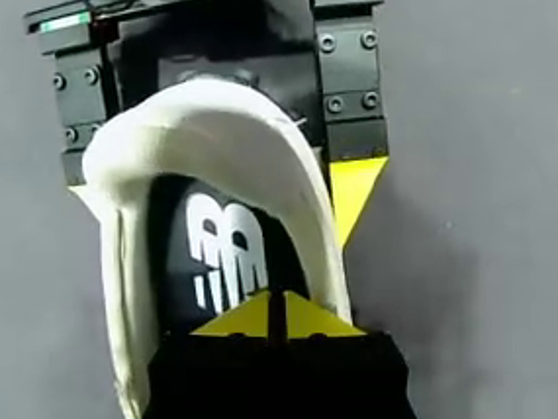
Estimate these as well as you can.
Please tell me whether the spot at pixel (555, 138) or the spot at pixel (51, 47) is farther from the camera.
spot at pixel (555, 138)
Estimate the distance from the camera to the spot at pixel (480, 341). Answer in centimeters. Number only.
20.2
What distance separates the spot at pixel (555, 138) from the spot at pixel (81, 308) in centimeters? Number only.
27.6
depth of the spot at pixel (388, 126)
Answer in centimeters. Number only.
19.5
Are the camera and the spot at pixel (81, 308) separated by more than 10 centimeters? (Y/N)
Y.
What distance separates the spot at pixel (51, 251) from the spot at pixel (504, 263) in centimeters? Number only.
24.0
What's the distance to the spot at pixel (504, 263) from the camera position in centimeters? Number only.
19.9
